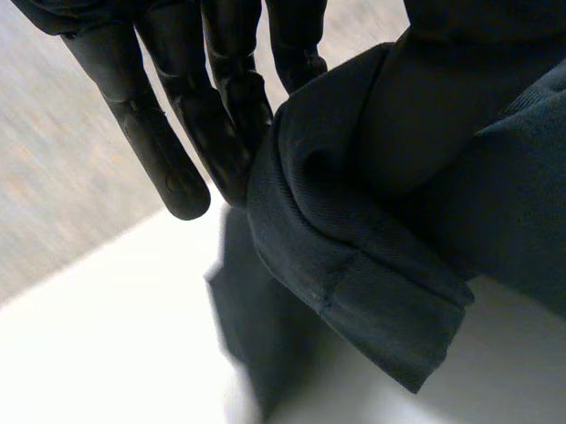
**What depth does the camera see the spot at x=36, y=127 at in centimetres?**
52.7 cm.

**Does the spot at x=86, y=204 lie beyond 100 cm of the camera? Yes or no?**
No.

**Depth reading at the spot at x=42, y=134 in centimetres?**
53.3 cm.

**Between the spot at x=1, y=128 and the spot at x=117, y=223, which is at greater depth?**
The spot at x=117, y=223.

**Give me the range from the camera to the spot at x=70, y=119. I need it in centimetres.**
54.5 cm.

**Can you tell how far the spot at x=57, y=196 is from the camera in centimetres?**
55.9 cm.

